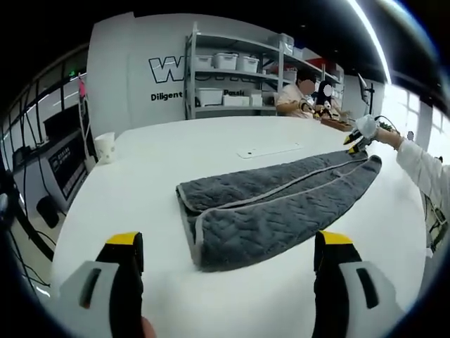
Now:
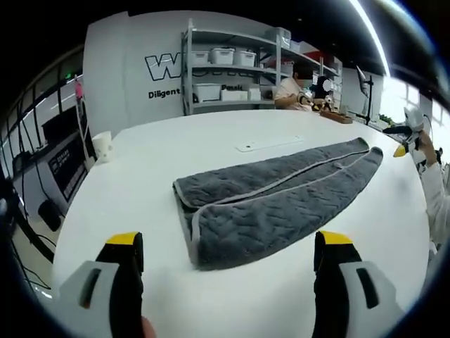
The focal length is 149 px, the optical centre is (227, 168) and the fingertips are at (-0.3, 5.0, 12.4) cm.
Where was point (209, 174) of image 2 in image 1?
[212, 179]
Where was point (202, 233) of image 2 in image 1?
[205, 236]
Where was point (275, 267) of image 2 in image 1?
[275, 270]
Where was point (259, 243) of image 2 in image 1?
[259, 247]
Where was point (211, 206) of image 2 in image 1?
[214, 210]
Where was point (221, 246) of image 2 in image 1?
[223, 249]
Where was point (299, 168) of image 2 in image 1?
[299, 176]
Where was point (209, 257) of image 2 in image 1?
[212, 259]
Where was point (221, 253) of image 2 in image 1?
[223, 256]
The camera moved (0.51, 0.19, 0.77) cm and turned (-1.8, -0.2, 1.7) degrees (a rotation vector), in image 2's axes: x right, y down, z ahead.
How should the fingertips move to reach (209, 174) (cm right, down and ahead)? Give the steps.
Same point in image 1: (212, 179)
Lens distortion: small
Corrected for the turn = (212, 179) rotated by (1.8, 0.2, -1.7) degrees = (213, 175)
Parallax in x = 213 - 209 = 4 px, too small to triangulate
Depth ≈ 25.8 cm
Right of the camera = (x - centre x) · depth / focal length = (209 - 227) · 25.8 / 149 = -3.1 cm
Down from the camera = (y - centre y) · depth / focal length = (174 - 168) · 25.8 / 149 = 1.0 cm
From the fingertips = (right, down, depth) - fingertips = (-3.1, 1.0, 25.8) - (-0.3, 5.0, 12.4) = (-2.8, -4.0, 13.4) cm
Is that point where the fingertips would close? no
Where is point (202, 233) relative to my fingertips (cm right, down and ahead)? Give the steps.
Same point in image 1: (205, 236)
Lens distortion: small
Corrected for the turn = (205, 236) rotated by (1.8, 0.2, -1.7) degrees = (208, 231)
Parallax in x = 208 - 202 = 6 px, too small to triangulate
Depth ≈ 14.3 cm
Right of the camera ≈ -2.6 cm
Down from the camera ≈ 6.7 cm
From the fingertips = (right, down, depth) - fingertips = (-2.6, 6.7, 14.3) - (-0.3, 5.0, 12.4) = (-2.3, 1.7, 1.9) cm
Is that point where the fingertips would close? no
